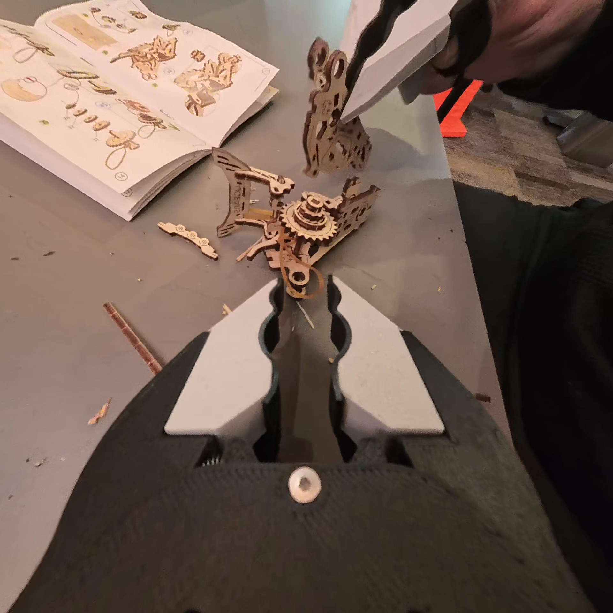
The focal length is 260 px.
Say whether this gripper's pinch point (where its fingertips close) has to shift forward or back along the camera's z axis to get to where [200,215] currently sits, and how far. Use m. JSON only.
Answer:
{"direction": "forward", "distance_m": 0.023}

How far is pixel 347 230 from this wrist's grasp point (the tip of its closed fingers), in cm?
5.8

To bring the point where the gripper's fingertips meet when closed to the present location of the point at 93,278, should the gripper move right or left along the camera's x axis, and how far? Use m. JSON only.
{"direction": "left", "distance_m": 0.121}

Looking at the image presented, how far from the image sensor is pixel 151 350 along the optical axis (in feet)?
0.46

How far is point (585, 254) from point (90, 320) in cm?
33.5

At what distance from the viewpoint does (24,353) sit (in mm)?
126

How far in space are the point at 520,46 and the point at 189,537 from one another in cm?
31.3

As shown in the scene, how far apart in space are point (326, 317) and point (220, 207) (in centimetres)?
10.7

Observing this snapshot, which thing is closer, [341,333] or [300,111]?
[341,333]

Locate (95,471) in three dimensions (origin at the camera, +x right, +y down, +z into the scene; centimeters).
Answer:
(-4.5, 3.5, 5.5)

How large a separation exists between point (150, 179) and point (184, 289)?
0.07m

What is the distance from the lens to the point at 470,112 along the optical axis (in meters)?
1.67

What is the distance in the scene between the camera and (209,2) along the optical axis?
25.7 centimetres

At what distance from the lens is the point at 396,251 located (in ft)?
0.68

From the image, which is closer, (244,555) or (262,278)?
(244,555)

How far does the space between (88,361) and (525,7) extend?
12.78 inches

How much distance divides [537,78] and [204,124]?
0.27 meters

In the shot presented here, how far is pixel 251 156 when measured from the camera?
0.667 feet

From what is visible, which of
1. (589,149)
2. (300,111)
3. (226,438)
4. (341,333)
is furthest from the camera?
(589,149)

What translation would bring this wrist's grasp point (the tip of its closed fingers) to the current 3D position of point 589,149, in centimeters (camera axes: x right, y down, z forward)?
(188.9, -102.9, 156.3)

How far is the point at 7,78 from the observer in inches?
6.06

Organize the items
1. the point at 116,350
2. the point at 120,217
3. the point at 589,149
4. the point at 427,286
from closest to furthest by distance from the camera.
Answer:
1. the point at 116,350
2. the point at 120,217
3. the point at 427,286
4. the point at 589,149

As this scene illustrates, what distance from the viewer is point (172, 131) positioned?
181mm

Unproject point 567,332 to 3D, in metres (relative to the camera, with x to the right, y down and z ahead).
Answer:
(0.184, 0.018, 0.181)

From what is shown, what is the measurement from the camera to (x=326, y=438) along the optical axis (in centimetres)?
14.6

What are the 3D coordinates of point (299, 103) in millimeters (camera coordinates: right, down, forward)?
(-7, -188, 238)
